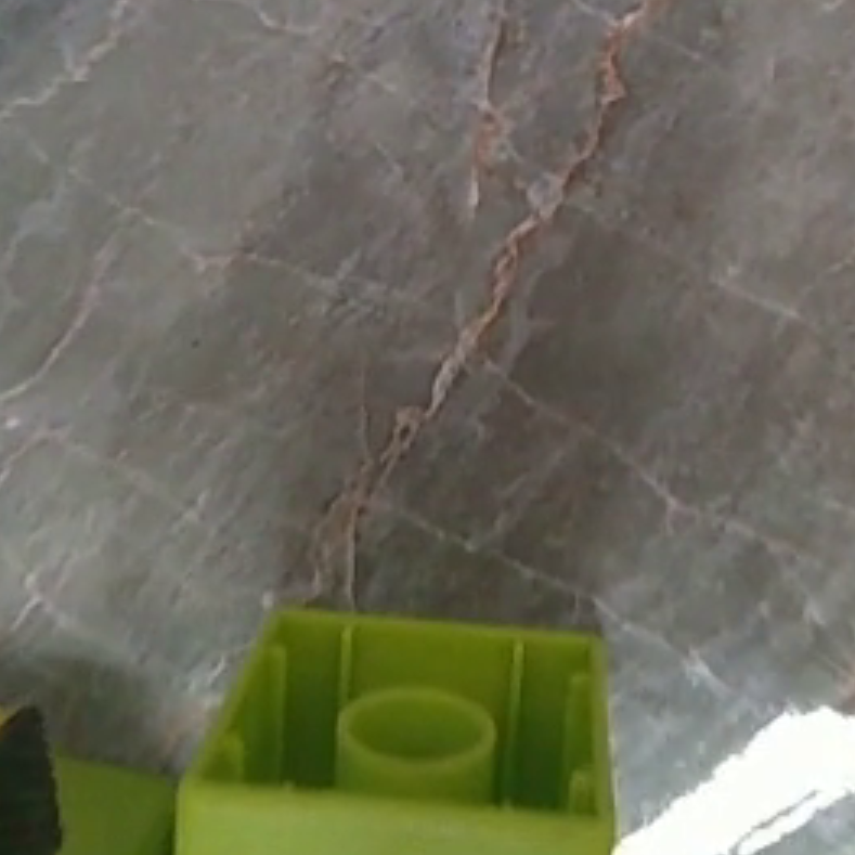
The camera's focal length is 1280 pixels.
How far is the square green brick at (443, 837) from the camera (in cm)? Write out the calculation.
Physical span ≈ 3.1 cm
Edge pixels: (181, 814), (609, 852)
Apparent span = √((609 − 181)² + (852 − 814)²) = 430 px
Depth = focal length × physical span / apparent span = 1280 × 3.1 / 430 = 9.2 cm
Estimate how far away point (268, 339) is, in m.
0.117
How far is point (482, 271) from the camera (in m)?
0.115
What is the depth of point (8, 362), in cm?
11.9
